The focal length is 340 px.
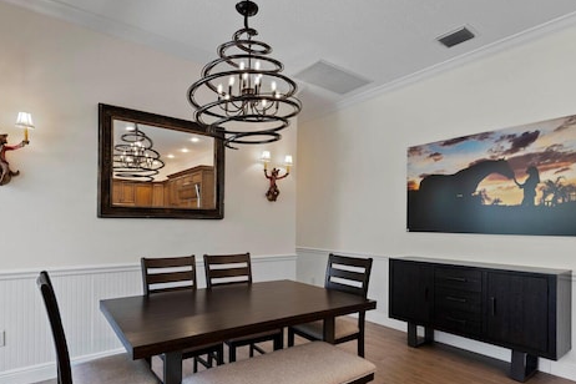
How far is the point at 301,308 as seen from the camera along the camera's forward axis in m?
2.01

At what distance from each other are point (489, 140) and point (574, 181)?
743 mm

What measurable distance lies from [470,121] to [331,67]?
1.51 metres

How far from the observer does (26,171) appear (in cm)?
243

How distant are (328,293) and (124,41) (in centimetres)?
286

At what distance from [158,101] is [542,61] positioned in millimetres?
3469

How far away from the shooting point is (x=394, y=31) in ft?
10.7

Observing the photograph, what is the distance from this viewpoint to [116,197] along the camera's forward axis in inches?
113

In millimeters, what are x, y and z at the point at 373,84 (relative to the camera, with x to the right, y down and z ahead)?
(993, -1283, 4371)

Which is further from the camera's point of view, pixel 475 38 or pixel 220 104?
pixel 475 38

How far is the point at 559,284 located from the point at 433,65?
7.83 feet

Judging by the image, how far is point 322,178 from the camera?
204 inches

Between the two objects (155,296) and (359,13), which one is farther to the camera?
(359,13)

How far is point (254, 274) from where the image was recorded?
12.7 ft

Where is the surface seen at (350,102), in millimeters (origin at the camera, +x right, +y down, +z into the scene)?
(809, -1181, 4816)

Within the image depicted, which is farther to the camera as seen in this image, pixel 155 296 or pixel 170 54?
pixel 170 54

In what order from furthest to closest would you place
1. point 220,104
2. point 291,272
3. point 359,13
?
point 291,272 → point 359,13 → point 220,104

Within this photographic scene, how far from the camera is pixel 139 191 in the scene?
9.90ft

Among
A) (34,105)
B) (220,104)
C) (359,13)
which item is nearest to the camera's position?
(220,104)

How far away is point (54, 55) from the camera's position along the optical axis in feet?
8.71

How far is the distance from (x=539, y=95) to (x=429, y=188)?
119 centimetres

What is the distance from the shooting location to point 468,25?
10.6ft

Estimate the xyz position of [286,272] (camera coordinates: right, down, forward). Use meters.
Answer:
(-0.04, 1.03, 4.21)
